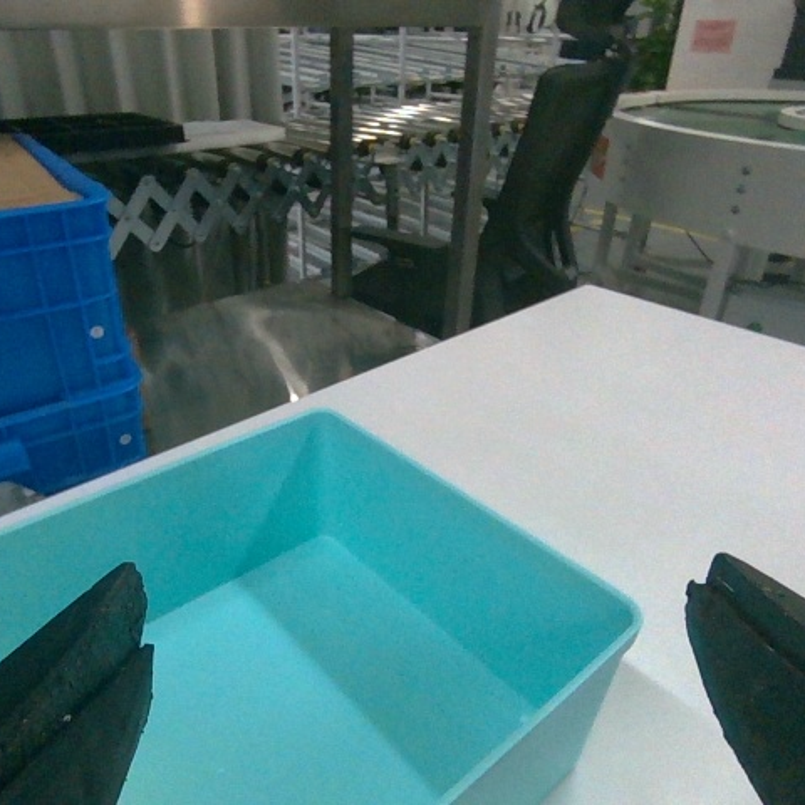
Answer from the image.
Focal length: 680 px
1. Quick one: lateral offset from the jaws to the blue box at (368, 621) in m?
Left: 0.007m.
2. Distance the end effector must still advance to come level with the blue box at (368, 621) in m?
Approximately 0.218m.
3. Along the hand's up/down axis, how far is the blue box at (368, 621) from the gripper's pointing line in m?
Down: 0.246m.
